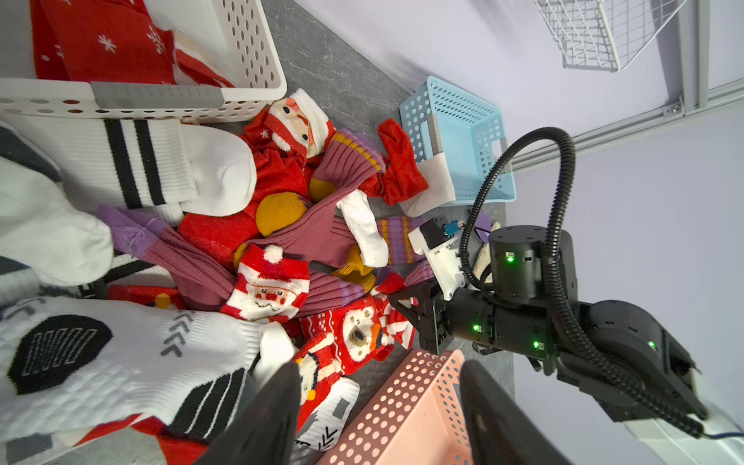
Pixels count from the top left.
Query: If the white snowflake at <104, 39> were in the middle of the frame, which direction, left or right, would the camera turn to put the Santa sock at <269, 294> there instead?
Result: right
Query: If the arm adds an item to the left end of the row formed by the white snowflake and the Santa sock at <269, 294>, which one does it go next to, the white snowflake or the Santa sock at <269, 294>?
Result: the white snowflake
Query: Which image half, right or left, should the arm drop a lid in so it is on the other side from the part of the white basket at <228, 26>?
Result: right
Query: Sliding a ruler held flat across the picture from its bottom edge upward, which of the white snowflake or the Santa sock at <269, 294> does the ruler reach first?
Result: the Santa sock
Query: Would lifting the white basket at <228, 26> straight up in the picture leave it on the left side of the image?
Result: yes
